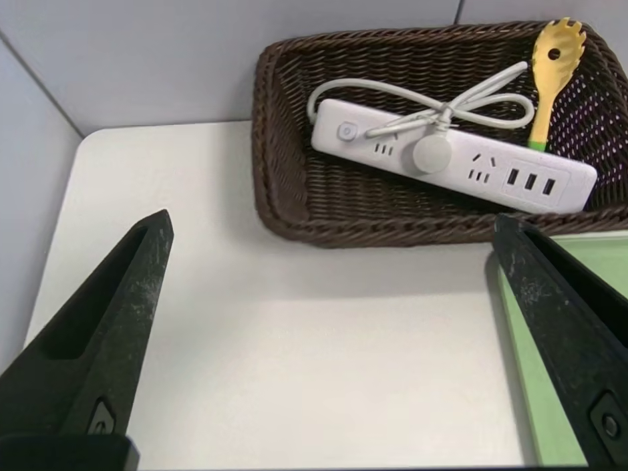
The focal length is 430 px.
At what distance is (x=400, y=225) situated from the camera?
0.303 meters

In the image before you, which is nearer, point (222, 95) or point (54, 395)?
point (54, 395)

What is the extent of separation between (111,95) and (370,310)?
34.4 cm

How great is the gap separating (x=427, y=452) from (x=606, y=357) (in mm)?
288

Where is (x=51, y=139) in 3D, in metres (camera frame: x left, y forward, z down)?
(0.274, 0.440, -0.100)

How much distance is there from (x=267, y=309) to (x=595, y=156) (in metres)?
0.306

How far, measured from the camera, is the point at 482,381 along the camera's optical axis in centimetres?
34.8

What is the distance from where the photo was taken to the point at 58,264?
1.361 feet

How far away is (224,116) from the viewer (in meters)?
0.480

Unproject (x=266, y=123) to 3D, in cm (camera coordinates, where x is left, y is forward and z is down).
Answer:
(3.8, 34.7, -9.0)

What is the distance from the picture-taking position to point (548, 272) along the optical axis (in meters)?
0.098

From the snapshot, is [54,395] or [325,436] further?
[325,436]

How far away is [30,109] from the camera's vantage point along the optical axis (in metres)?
0.408

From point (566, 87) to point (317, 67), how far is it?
229mm

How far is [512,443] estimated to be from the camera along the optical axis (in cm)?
32.6

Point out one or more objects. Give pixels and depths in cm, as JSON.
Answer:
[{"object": "dark basket", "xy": [284, 190], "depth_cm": 35.2}]

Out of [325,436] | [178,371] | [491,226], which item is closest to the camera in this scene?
[491,226]

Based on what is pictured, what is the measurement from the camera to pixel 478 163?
0.359m
